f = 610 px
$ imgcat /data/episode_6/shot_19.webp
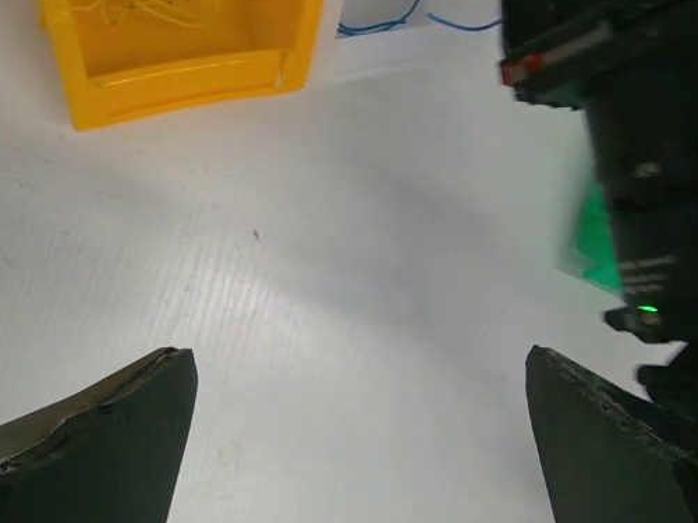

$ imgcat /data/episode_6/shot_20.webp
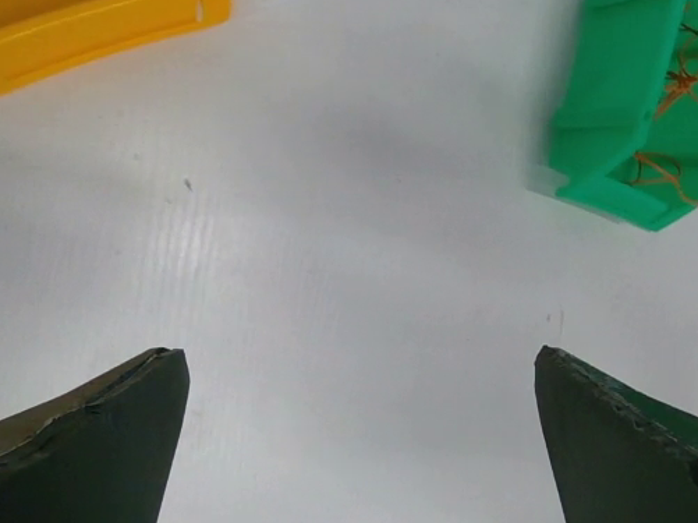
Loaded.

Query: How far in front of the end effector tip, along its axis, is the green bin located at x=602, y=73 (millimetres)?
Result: About 298 millimetres.
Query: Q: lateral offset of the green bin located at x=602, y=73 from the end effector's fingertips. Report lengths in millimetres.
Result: 163 millimetres right to line up with the green bin located at x=602, y=73.
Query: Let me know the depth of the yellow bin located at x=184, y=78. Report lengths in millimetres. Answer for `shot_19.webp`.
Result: It's roughly 287 millimetres from the lens.
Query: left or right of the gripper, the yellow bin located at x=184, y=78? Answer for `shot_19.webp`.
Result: Left, as far as I can tell.
